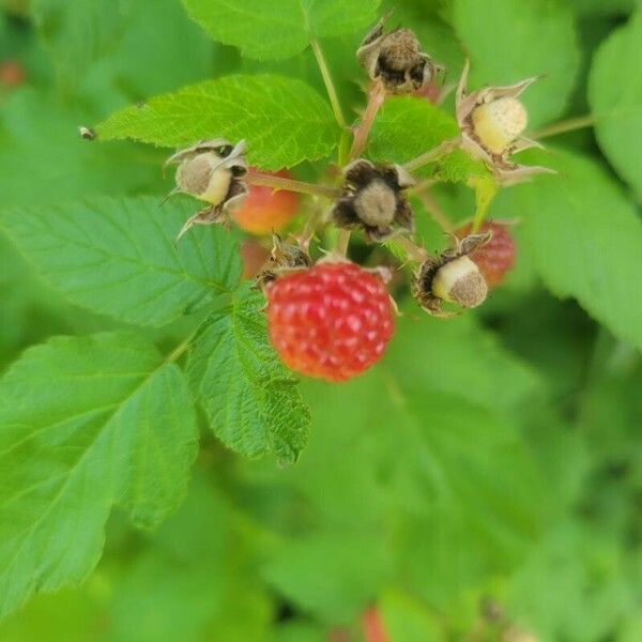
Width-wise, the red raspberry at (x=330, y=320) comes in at 0.014 metres.
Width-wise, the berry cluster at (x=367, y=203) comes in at 0.038 metres.
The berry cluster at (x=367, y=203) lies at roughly 0.137 metres from the camera.
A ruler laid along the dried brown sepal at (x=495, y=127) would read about 0.015 metres.
